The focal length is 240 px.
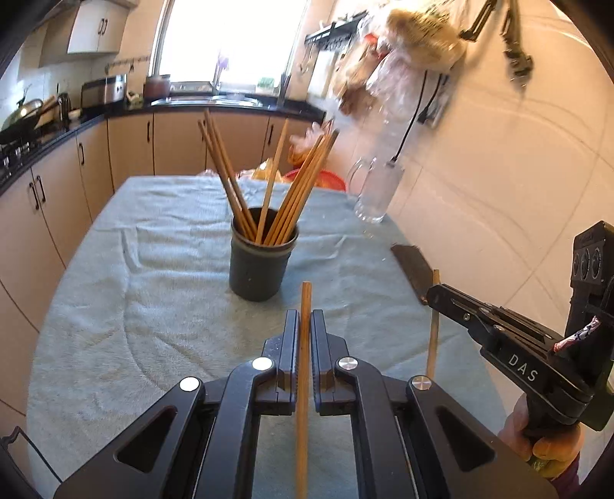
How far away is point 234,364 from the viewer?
0.776 feet

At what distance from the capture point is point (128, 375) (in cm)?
17.9

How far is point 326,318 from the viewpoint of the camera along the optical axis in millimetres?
320

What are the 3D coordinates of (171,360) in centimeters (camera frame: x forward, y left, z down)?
(21.5, 15.0, 11.7)

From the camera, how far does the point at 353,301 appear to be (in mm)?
355

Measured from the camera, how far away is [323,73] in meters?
1.249

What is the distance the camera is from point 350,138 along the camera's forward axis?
1.019 metres

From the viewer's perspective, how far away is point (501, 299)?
1.258ft

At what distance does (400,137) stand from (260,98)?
1.365 m

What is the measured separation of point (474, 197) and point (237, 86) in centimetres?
189.1

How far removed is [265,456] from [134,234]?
385mm

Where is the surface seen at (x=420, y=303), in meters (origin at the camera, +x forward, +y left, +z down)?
(0.391, -0.212, 0.087)

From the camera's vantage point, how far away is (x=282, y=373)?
7.7cm

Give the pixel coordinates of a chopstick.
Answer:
(304, 345)

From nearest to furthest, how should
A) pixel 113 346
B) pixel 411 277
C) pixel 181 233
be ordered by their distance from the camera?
pixel 113 346, pixel 181 233, pixel 411 277

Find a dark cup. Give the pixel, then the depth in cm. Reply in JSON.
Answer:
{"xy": [261, 268], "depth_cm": 27.1}

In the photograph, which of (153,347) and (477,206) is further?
(477,206)

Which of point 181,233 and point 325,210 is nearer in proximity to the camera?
point 181,233

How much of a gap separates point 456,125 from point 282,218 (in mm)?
564

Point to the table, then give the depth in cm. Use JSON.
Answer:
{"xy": [153, 307], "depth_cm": 25.4}
